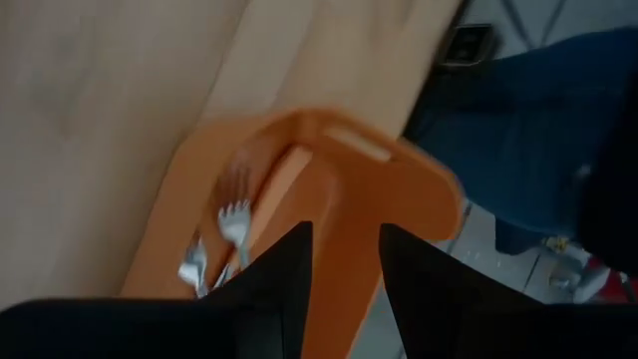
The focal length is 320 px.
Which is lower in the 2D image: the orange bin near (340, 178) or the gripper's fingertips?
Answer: the gripper's fingertips
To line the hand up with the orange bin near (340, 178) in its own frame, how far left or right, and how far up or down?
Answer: right: 0.3 inches / down: 1.7 inches
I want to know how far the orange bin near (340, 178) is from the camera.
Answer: 11.9 inches
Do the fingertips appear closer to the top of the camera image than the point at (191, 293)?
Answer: yes
